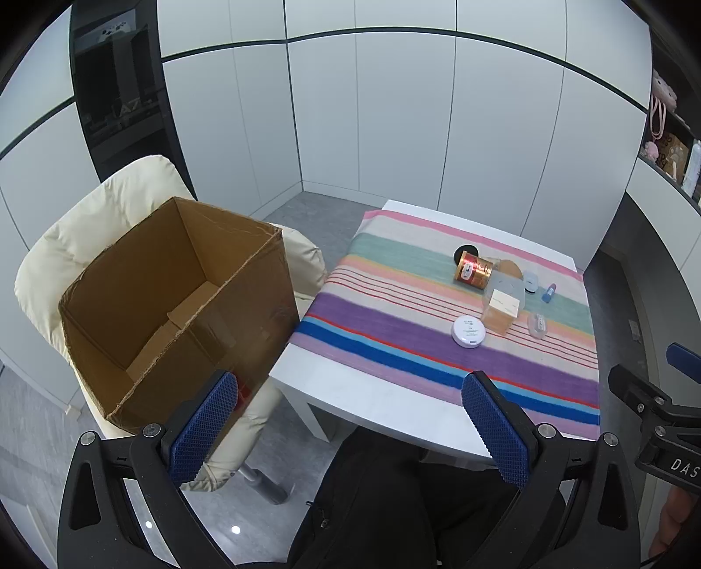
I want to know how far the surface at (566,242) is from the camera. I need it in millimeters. 1002 mm
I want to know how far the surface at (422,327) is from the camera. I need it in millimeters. 414 mm
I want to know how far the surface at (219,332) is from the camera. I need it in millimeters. 267 mm
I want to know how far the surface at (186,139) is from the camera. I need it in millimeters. 836 mm
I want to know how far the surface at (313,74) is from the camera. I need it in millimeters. 1060 mm
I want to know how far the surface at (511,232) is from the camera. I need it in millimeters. 1169 mm
